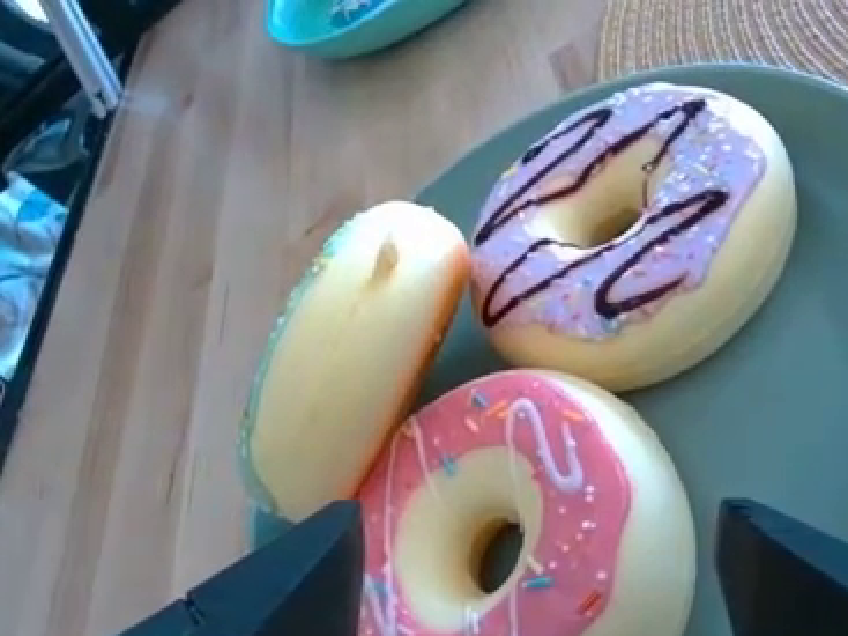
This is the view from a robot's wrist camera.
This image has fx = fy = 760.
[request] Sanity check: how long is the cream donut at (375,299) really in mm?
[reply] Probably 76mm.
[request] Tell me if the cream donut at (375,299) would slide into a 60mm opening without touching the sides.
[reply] yes
